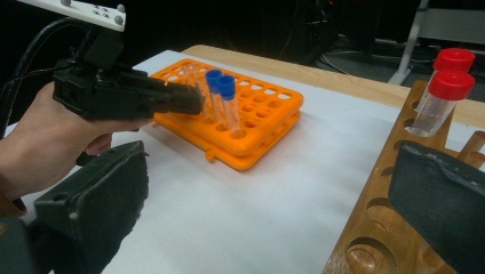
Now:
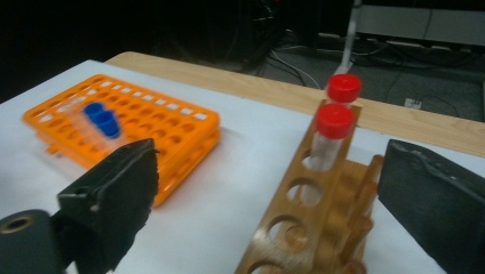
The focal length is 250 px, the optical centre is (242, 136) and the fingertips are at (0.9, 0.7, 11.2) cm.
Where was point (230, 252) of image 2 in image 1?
[316, 215]
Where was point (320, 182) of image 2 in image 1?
[425, 145]
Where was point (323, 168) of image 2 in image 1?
[428, 132]
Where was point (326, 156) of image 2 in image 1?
[434, 121]
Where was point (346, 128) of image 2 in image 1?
[463, 90]
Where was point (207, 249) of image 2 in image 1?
[294, 210]
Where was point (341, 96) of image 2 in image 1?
[453, 65]
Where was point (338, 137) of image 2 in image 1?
[453, 98]
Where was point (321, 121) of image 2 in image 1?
[438, 83]
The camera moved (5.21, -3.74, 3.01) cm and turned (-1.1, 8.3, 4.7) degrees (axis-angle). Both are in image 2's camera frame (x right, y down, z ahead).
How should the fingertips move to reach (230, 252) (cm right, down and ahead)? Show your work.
Same point in image 1: (316, 215)
Lens distortion: small
With the camera's turn undone = (316, 215) rotated by (1.1, -8.3, -4.7) degrees = (283, 203)
Parallax in x = 283 − 230 = 53 px
Pixels from centre = 283 − 242 = 41 px
Depth = (focal length × move right − pixels from centre × move ahead) / parallax = (250 × 5.21 − 41 × 3.01) / 53 = (1302.5 − 123.41) / 53 = 1179.09 / 53 = 22.2 cm
Right of the camera ≈ -1.0 cm
Down from the camera ≈ 10.5 cm
From the fingertips = (right, down, depth) − fingertips = (-1.0, 10.5, 22.2) − (0.9, 0.7, 11.2) = (-1.9, 9.8, 11.0) cm
Would closing now pinch that exact spot? no
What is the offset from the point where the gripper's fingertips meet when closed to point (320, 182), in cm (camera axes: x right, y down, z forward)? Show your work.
Same point in image 1: (425, 145)
Lens distortion: small
With the camera's turn undone = (425, 145) rotated by (1.1, -8.3, -4.7) degrees = (374, 127)
Parallax in y = 127 − 182 = -55 px
Pixels from centre = 127 − 136 = -9 px
Depth = (focal length × move down − pixels from centre × move ahead) / parallax = (250 × (-3.74) − (-9) × 3.01) / (-55) = (-935 − (-27.09)) / (-55) = -907.91 / (-55) = 16.5 cm
Right of the camera = (x − centre x) × depth / focal length = (320 − 242) × 16.5 / 250 = 5.1 cm
Down from the camera = (y − centre y) × depth / focal length = (182 − 136) × 16.5 / 250 = 3.0 cm
From the fingertips = (right, down, depth) − fingertips = (5.1, 3.0, 16.5) − (0.9, 0.7, 11.2) = (4.2, 2.3, 5.3) cm
Would closing now pinch that exact spot? no
